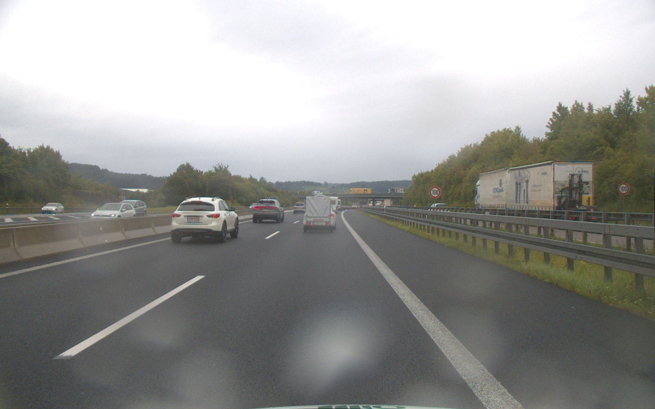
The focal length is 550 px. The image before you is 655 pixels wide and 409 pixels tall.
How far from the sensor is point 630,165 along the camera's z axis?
40184 millimetres

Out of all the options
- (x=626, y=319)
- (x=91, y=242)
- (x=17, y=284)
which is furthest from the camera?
(x=91, y=242)

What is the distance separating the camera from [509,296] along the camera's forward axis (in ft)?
30.6

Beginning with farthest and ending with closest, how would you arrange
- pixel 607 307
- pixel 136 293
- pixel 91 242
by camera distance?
pixel 91 242, pixel 136 293, pixel 607 307

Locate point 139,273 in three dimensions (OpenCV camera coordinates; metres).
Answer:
(-4.02, 1.44, 11.43)

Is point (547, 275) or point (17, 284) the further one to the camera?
point (547, 275)

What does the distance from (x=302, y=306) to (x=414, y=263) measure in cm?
660

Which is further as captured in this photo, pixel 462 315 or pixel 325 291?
pixel 325 291

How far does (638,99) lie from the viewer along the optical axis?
5745cm

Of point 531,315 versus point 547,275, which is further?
point 547,275

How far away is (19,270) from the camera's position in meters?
11.7

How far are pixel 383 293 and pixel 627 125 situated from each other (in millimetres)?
47381

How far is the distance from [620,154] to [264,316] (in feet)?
150

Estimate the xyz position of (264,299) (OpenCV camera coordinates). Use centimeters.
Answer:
(-108, 147, 866)

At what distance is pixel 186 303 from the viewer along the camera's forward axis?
8270 mm

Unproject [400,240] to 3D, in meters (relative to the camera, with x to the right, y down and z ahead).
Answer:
(2.84, 1.56, 23.07)

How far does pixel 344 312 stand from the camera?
771 centimetres

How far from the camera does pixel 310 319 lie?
7255mm

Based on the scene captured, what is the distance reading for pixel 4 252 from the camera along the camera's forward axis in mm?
12787

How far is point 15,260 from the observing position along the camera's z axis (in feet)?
42.5

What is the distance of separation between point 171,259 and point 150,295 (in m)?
5.48

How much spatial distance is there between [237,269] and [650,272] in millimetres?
8066

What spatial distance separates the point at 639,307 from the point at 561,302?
3.56 feet
